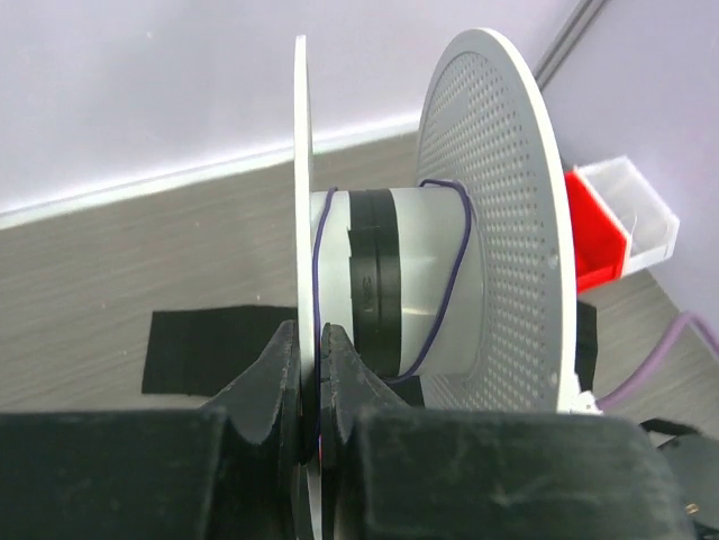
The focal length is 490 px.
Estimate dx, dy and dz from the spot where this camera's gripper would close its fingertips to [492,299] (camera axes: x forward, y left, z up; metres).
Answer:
(0.020, -0.060, 0.009)

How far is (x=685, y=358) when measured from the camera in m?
0.791

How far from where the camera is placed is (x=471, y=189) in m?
0.183

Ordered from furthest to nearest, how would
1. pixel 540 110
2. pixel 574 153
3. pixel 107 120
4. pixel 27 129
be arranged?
pixel 574 153 > pixel 107 120 > pixel 27 129 > pixel 540 110

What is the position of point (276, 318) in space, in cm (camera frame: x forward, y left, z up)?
(65.3, 11.3, -6.6)

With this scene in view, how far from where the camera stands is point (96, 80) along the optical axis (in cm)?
54.6

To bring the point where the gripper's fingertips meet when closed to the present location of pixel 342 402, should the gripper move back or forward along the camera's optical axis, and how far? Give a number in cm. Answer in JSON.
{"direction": "back", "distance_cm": 6.5}

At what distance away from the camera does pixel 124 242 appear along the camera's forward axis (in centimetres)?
65.4

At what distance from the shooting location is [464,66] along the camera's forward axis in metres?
0.181

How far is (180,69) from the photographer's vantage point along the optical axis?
590 mm

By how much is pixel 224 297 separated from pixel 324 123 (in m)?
0.342

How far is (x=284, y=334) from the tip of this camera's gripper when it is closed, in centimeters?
2.4

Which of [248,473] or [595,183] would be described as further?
[595,183]

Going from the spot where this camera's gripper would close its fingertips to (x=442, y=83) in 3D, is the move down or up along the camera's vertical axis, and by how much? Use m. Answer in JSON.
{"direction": "up", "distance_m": 0.096}

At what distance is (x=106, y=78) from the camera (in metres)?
0.551

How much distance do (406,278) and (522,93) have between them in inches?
2.81

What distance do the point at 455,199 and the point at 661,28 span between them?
790 mm

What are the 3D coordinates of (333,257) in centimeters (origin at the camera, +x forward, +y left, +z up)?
(17.8, 1.0, 0.5)

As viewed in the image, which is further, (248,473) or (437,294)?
(437,294)

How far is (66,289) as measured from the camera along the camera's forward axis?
604 mm

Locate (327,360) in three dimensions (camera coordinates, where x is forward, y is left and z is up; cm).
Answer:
(10.7, 0.7, -2.0)

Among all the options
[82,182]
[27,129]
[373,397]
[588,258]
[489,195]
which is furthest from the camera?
[588,258]

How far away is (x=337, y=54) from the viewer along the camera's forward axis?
69.2 centimetres

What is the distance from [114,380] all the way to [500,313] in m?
0.546

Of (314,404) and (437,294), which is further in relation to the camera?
(437,294)

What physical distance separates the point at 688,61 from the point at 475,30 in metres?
0.764

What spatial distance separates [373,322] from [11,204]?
2.230 feet
